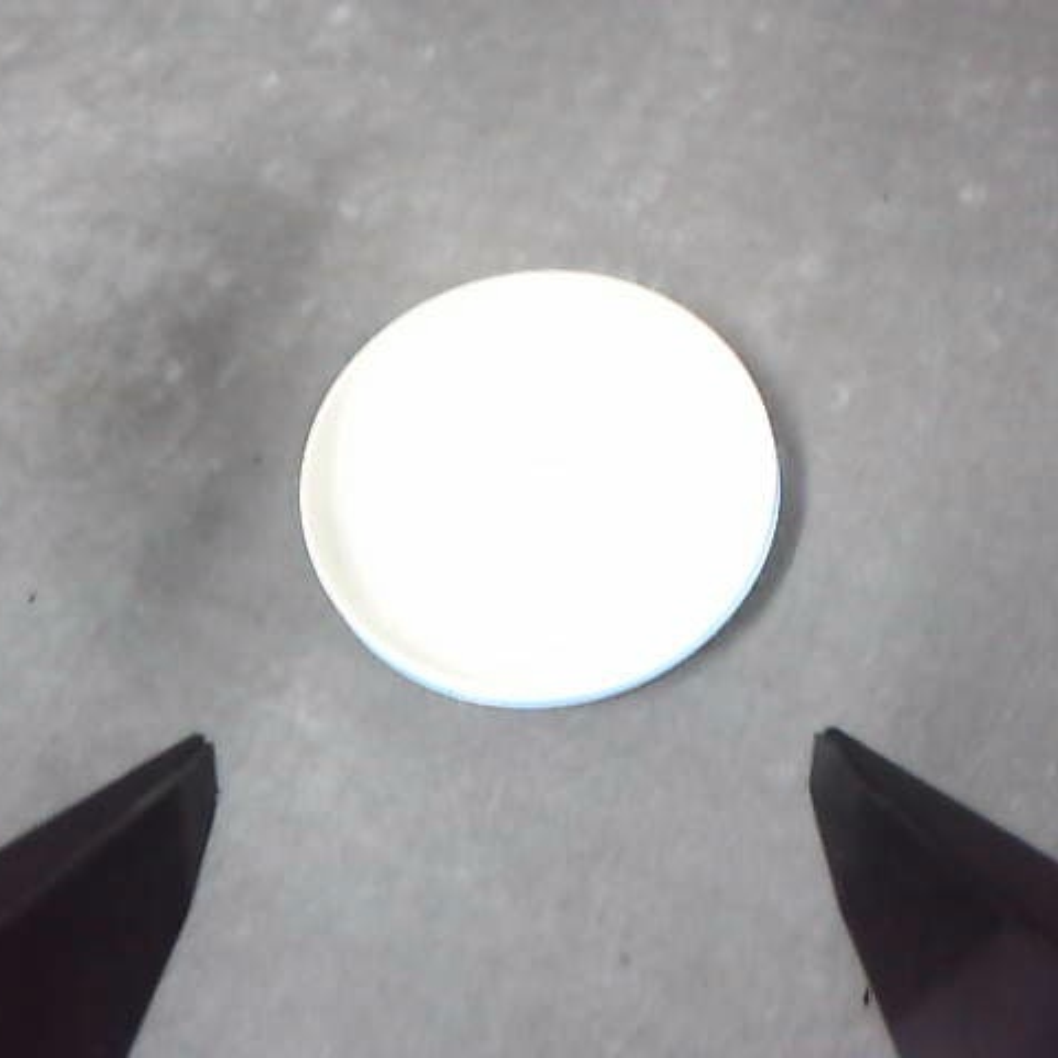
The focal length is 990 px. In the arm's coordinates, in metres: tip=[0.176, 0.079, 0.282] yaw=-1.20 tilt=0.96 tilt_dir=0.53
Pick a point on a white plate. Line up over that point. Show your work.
White plate: at (543, 472)
Where the gripper would land: (678, 1020)
Offset right in the picture ≈ -0.040 m
Offset up in the picture ≈ 0.222 m
Picture right, in the arm's axes = (cos(yaw), sin(yaw)) = (cos(-1.20), sin(-1.20)) = (0.362, -0.932)
Picture up, in the arm's axes = (-sin(yaw), cos(yaw)) = (0.932, 0.362)
Move = offset right × picture right + offset up × picture up = -0.040 × (0.362, -0.932) + 0.222 × (0.932, 0.362) = (0.192, 0.118) m
Target = tip + move = (0.176, 0.079) + (0.192, 0.118) = (0.368, 0.197) m
Length of the move = √(0.192² + 0.118²) = 0.225 m
Lined up before moving (within 0.02 m)? 0.225 ≥ 0.02, so no
